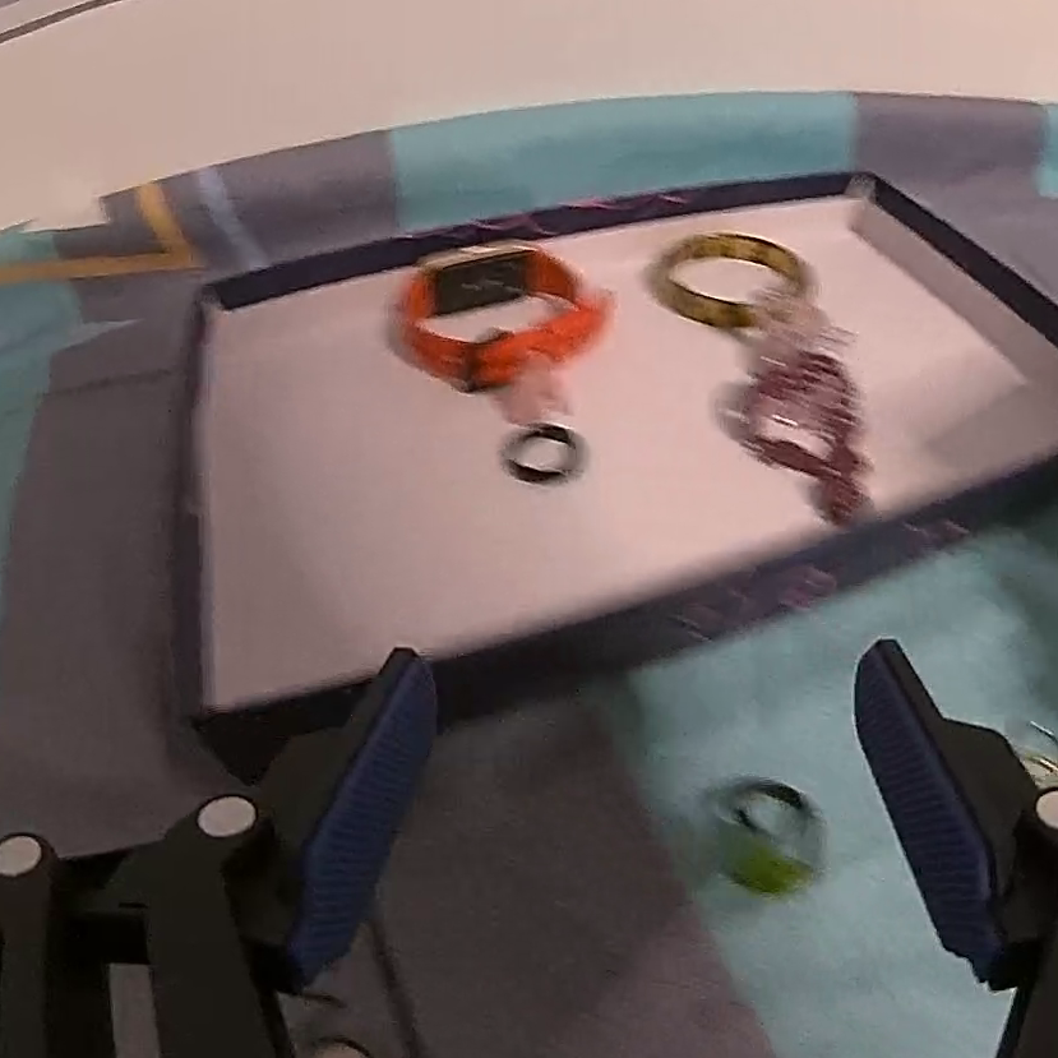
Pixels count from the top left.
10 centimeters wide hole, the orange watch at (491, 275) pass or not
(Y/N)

Y

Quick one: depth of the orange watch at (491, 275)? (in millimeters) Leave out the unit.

287

